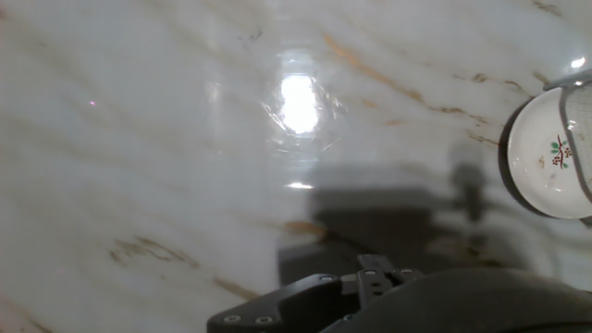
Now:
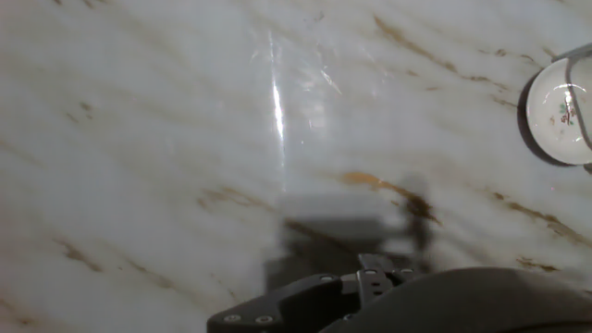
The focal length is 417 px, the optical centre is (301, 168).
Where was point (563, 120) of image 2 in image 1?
[555, 162]
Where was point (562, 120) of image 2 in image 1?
[554, 162]
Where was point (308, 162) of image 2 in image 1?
[244, 207]
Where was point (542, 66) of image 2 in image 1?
[531, 94]
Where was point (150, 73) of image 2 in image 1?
[57, 101]
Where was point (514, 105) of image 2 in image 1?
[495, 143]
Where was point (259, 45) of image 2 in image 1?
[186, 68]
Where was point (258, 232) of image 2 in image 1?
[185, 289]
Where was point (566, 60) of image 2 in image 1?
[560, 90]
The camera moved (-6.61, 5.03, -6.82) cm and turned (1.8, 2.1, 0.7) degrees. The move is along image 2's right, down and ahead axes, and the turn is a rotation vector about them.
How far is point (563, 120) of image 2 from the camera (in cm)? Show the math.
Same point in image 1: (555, 162)
Lens distortion: small
With the camera's turn undone = (555, 162) rotated by (-1.8, -2.1, -0.7) degrees = (534, 172)
Parallax in y = 172 − 120 = 52 px
Pixels from centre = 172 − 168 = 4 px
Depth = (focal length × move down − pixels from centre × move ahead) / parallax = (417 × 5.03 − 4 × (-6.82)) / 52 = (2097.51 − (-27.28)) / 52 = 2124.79 / 52 = 40.9 cm
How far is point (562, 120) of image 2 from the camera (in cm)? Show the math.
Same point in image 1: (554, 162)
Lens distortion: small
With the camera's turn undone = (554, 162) rotated by (-1.8, -2.1, -0.7) degrees = (534, 172)
Parallax in y = 172 − 120 = 52 px
Pixels from centre = 172 − 168 = 4 px
Depth = (focal length × move down − pixels from centre × move ahead) / parallax = (417 × 5.03 − 4 × (-6.82)) / 52 = (2097.51 − (-27.28)) / 52 = 2124.79 / 52 = 40.9 cm
